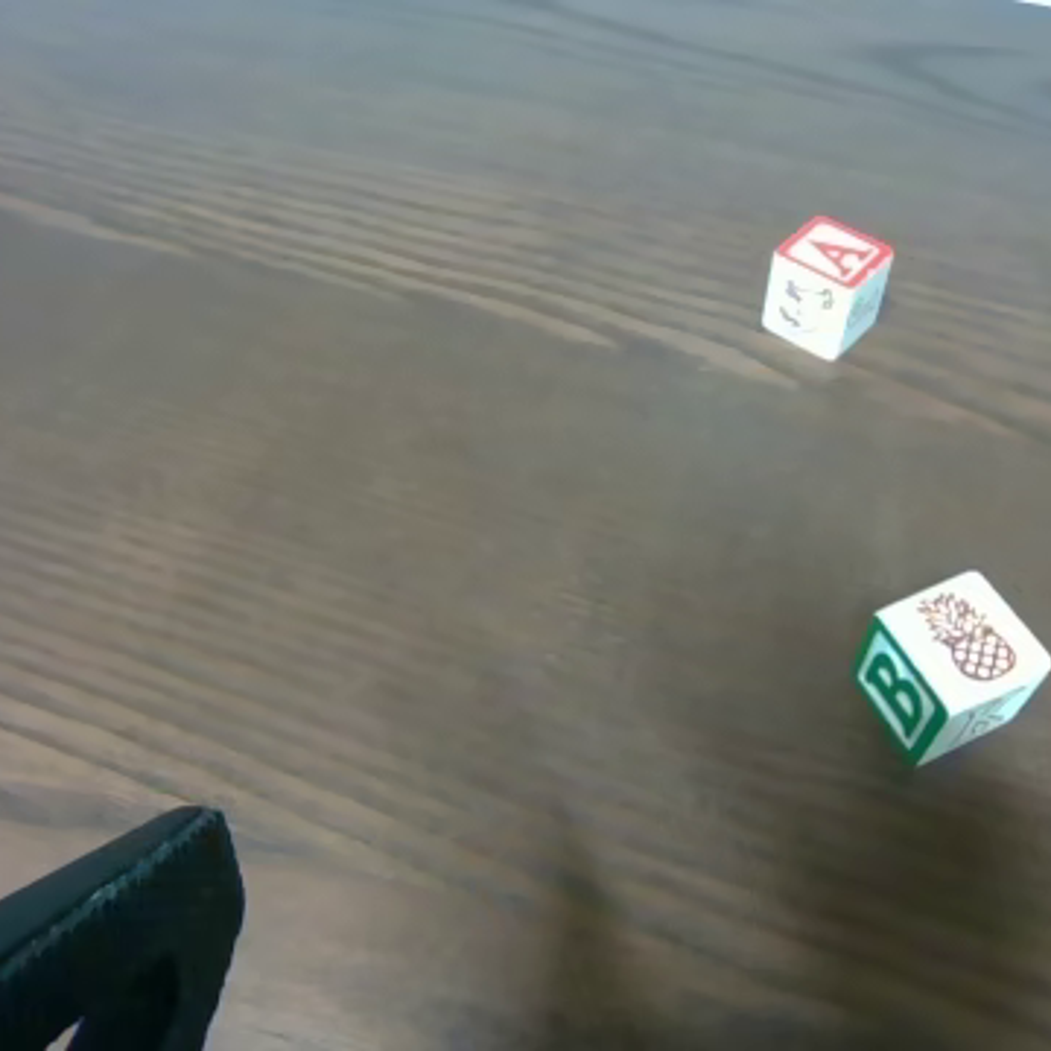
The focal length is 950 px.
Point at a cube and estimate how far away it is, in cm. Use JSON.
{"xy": [953, 658], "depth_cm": 21.2}
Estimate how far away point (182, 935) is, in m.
0.086
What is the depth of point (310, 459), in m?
0.276
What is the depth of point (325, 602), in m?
0.246
